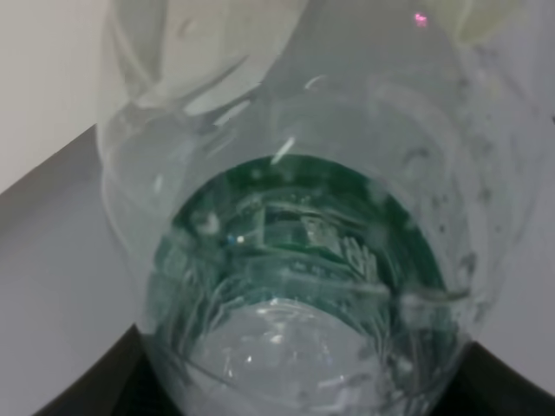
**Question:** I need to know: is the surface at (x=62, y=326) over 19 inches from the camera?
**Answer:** No

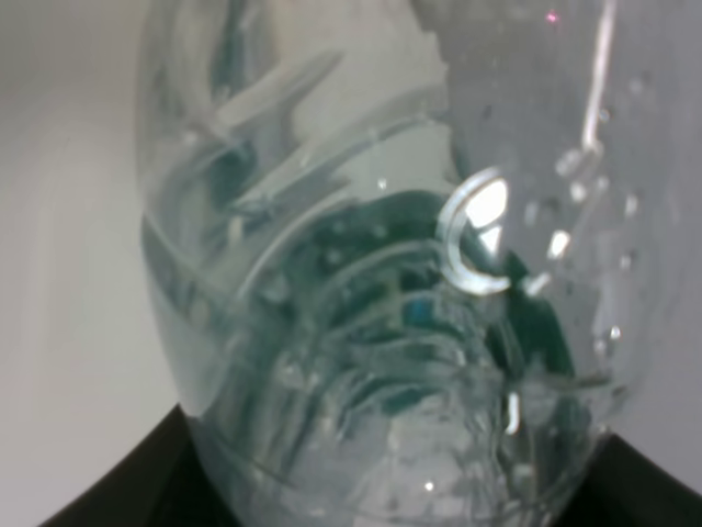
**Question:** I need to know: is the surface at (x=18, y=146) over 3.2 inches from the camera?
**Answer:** Yes

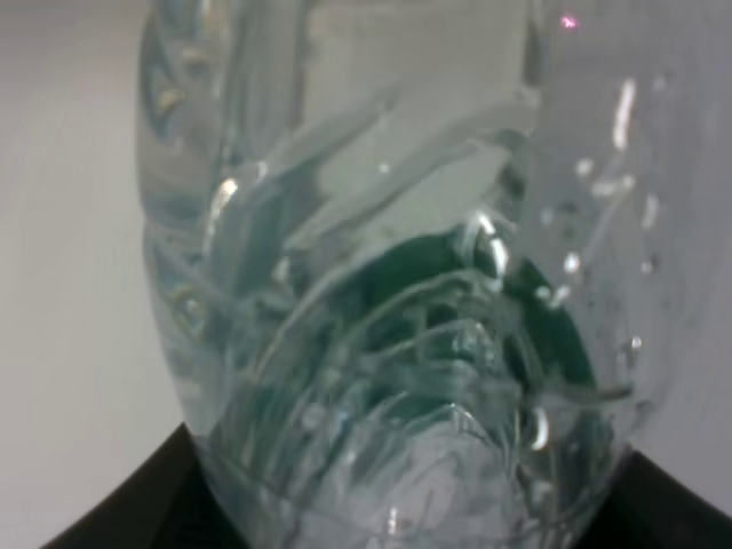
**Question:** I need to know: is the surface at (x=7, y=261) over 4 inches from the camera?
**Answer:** Yes

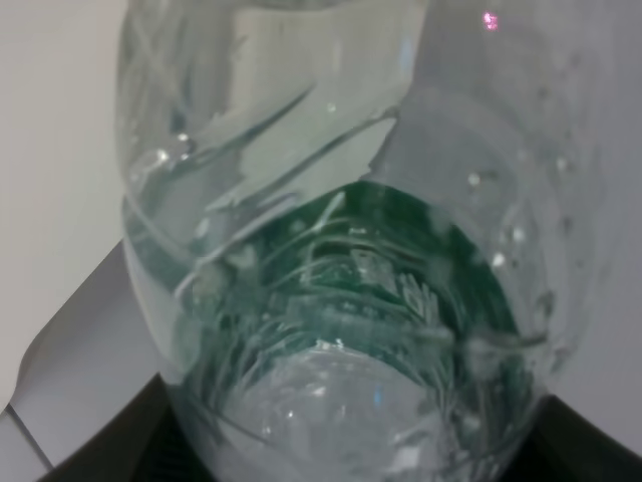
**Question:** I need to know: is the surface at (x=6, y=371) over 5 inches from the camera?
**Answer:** Yes

